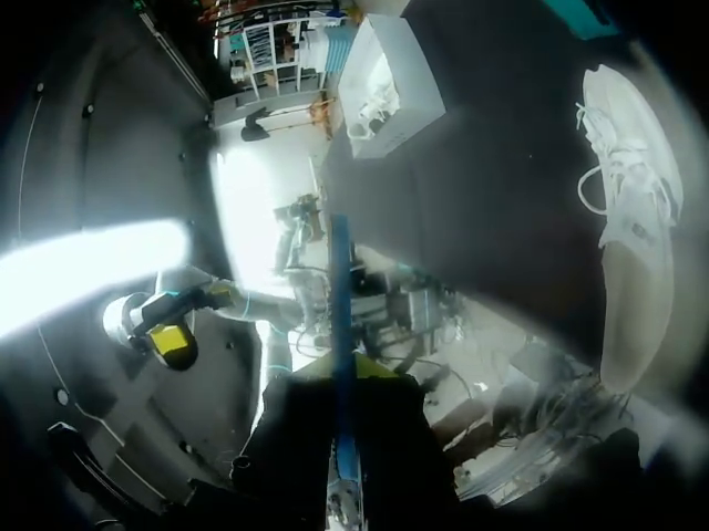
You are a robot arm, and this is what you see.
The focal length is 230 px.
which nearer pixel column 214, row 101 or pixel column 389, row 138: Pixel column 389, row 138.
measured depth of pixel column 268, row 147: 4.04 m.
camera depth of pixel column 445, row 115: 0.35 m.
